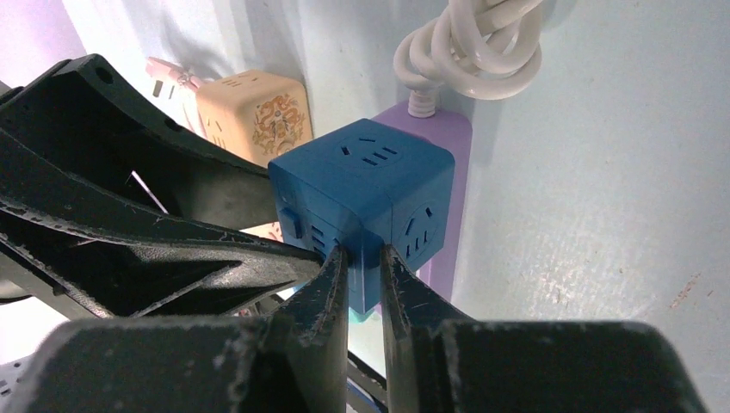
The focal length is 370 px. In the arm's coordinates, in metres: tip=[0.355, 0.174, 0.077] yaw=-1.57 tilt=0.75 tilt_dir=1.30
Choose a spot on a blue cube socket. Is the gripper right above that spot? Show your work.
Blue cube socket: at (361, 182)
Going straight down, the gripper lands at: (457, 176)
Offset right in the image ≈ -0.008 m
Offset up in the image ≈ 0.027 m
Image right, in the arm's axes = (cos(yaw), sin(yaw)) = (cos(-1.57), sin(-1.57)) = (0.001, -1.000)
Image up, in the arm's axes = (-sin(yaw), cos(yaw)) = (1.000, 0.001)
Move = offset right × image right + offset up × image up = -0.008 × (0.001, -1.000) + 0.027 × (1.000, 0.001) = (0.027, 0.008) m
Goal = tip + move = (0.355, 0.174) + (0.027, 0.008) = (0.382, 0.182) m
Distance to move = √(0.027² + 0.008²) = 0.028 m
Lined up (within 0.02 m)? 0.028 ≥ 0.02, so no
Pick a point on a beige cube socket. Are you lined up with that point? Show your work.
Beige cube socket: at (251, 103)
Going straight down, the gripper lands at: (457, 176)
Offset right in the image ≈ -0.129 m
Offset up in the image ≈ 0.012 m
Image right, in the arm's axes = (cos(yaw), sin(yaw)) = (cos(-1.57), sin(-1.57)) = (0.001, -1.000)
Image up, in the arm's axes = (-sin(yaw), cos(yaw)) = (1.000, 0.001)
Move = offset right × image right + offset up × image up = -0.129 × (0.001, -1.000) + 0.012 × (1.000, 0.001) = (0.012, 0.129) m
Goal = tip + move = (0.355, 0.174) + (0.012, 0.129) = (0.367, 0.303) m
Distance to move = √(0.012² + 0.129²) = 0.130 m
Lined up (within 0.02 m)? 0.130 ≥ 0.02, so no
